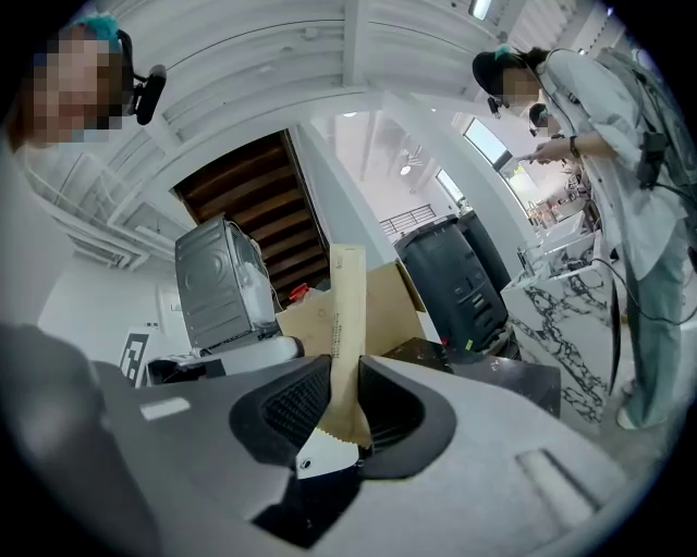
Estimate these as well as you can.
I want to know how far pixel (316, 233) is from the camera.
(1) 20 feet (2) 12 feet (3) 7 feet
(3) 7 feet
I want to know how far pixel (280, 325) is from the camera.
2 feet.
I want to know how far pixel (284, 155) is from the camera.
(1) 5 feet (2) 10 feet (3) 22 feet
(1) 5 feet
